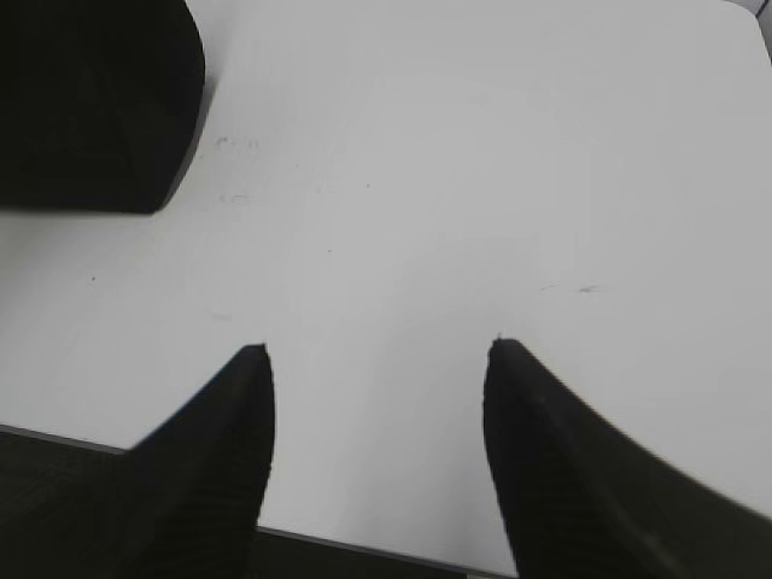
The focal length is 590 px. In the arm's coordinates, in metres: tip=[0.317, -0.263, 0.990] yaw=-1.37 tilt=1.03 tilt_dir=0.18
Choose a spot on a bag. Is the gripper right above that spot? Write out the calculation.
Bag: pixel (98, 98)
Spot straight below the gripper: (362, 560)
Gap right in the picture: about -0.139 m
Gap up in the picture: about 0.200 m
Picture right, in the arm's axes = (cos(yaw), sin(yaw)) = (cos(-1.37), sin(-1.37)) = (0.199, -0.980)
Picture up, in the arm's axes = (-sin(yaw), cos(yaw)) = (0.980, 0.199)
Move = gap right * picture right + gap up * picture up = -0.139 * (0.199, -0.980) + 0.200 * (0.980, 0.199) = (0.168, 0.176) m
Goal = tip + move = (0.317, -0.263) + (0.168, 0.176) = (0.485, -0.087) m
Length of the move = sqrt(0.168^2 + 0.176^2) = 0.243 m
Lined up (within 0.02 m)? 0.243 >= 0.02, so no
